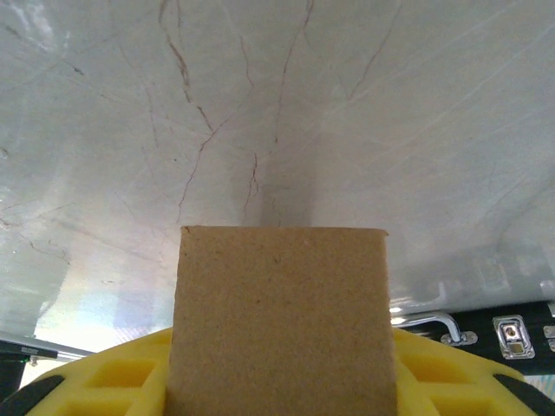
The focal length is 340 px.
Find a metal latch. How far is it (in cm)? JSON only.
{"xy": [515, 344], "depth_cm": 33.2}
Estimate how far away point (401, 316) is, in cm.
37.8
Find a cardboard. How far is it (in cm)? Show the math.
Location: (282, 327)
Edge pixels: (174, 321), (389, 321)
Size in the image = 389 - 174 = 215 px
Real size ≈ 3.9 cm
Depth = focal length × real size / size in the image = 340 × 3.9 / 215 = 6.2 cm
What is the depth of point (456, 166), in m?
0.111
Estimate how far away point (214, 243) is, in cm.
6.4
